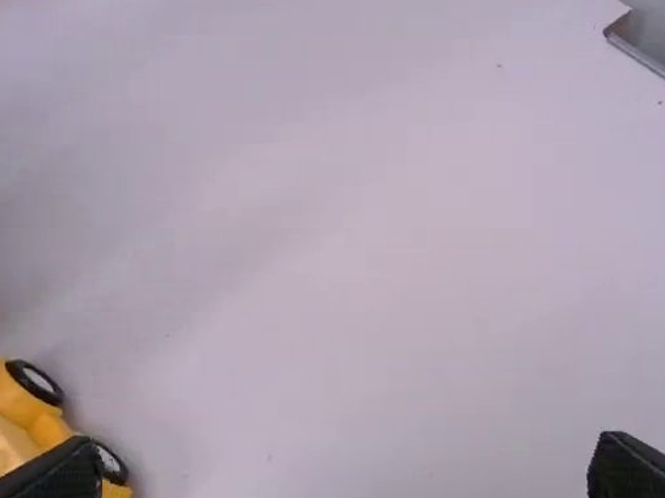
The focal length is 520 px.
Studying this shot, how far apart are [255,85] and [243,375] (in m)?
0.170

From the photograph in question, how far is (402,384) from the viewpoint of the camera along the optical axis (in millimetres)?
215

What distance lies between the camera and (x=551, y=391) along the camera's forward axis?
0.206 m

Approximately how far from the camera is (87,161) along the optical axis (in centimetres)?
29.4

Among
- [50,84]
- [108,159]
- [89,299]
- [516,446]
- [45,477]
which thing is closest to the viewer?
[45,477]

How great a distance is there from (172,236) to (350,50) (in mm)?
151

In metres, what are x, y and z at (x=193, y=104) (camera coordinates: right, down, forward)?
(-0.080, -0.084, 0.304)

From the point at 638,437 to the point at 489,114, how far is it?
0.171 meters

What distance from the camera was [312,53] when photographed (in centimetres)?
31.2

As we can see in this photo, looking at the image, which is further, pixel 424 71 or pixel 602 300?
pixel 424 71

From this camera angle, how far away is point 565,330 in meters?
0.217

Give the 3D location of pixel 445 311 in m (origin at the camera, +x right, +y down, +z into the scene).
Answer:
(0.050, 0.028, 0.227)

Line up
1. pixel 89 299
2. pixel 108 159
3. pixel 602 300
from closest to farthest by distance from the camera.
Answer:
pixel 602 300
pixel 89 299
pixel 108 159

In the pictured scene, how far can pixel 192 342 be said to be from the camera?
236 millimetres

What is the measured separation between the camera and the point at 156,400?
22.5cm

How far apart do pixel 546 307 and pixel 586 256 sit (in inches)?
1.29

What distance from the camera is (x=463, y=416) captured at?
20.6 centimetres

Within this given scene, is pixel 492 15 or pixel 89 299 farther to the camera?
pixel 492 15

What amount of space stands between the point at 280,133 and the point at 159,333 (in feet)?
0.408

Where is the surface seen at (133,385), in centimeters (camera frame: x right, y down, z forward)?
(-9.0, 6.2, 23.0)

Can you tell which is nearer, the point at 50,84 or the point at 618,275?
the point at 618,275

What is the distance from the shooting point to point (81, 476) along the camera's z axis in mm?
89

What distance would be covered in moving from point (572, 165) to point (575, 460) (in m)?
0.141
